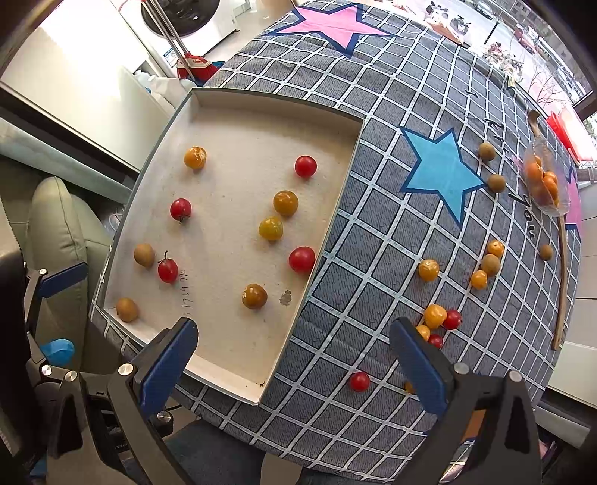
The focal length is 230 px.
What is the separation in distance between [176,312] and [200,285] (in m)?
0.044

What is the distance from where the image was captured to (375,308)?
0.216m

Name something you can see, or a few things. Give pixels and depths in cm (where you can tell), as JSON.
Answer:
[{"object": "single red tomato", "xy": [359, 381], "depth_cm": 20.5}, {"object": "stemmed red tomato", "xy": [168, 269], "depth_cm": 21.9}, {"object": "shallow cream tray", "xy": [231, 101], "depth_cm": 22.0}, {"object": "wooden stick", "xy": [562, 268]}]

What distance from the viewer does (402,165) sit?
226 millimetres

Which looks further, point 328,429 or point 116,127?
point 116,127

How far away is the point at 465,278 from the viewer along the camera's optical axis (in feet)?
0.692

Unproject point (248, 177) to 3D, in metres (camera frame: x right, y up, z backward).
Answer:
(-0.047, 0.081, -0.232)

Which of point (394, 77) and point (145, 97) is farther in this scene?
point (145, 97)

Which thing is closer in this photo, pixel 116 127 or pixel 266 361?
pixel 266 361

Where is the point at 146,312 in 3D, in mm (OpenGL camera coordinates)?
(-175, -69, -227)

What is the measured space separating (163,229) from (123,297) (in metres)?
0.105

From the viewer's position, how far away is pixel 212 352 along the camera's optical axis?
220 millimetres

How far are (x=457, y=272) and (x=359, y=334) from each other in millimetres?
134

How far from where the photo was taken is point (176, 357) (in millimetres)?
76

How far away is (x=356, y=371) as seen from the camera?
21.3 cm

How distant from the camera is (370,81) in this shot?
0.766 feet

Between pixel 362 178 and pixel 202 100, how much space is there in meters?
0.224

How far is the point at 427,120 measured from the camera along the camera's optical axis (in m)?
0.228
